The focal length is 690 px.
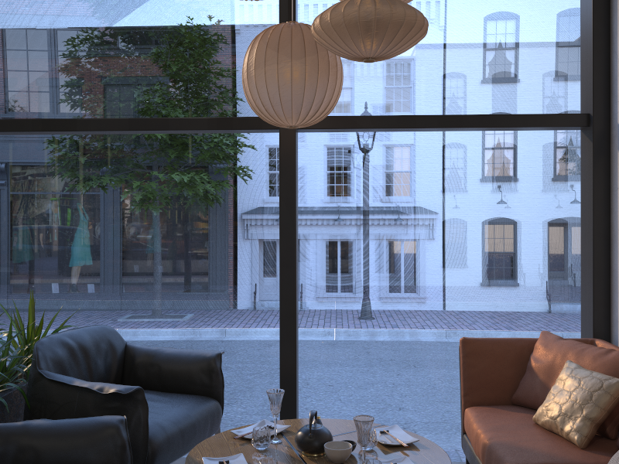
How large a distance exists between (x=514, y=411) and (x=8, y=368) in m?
2.70

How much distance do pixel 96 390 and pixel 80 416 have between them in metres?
0.18

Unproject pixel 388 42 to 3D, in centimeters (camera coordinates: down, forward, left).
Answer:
(-73, 262, -30)

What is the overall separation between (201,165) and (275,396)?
176 cm

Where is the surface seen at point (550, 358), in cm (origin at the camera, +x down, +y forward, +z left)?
(66, 363, -127)

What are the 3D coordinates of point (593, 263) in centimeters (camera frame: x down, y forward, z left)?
(18, 399, -164)

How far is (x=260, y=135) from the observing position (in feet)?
14.0

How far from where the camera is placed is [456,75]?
4.20 metres

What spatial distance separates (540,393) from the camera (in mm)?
3587

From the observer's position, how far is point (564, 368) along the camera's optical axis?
3.41 m

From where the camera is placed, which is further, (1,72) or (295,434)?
(1,72)

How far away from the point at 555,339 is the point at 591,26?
182 centimetres

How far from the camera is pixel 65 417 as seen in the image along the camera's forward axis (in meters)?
3.20

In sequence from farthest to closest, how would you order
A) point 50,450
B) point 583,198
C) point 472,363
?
point 583,198 → point 472,363 → point 50,450

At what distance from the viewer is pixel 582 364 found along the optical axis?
3437 mm

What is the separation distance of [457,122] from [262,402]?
2.08m

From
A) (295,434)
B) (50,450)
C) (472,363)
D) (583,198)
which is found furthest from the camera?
(583,198)

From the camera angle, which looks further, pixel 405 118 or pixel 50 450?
pixel 405 118

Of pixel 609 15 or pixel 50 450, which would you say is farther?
pixel 609 15

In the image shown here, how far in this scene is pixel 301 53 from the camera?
9.63ft

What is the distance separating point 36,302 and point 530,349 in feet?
9.86

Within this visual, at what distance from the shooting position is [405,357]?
4.24 m

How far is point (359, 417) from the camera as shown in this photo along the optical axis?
8.78 ft
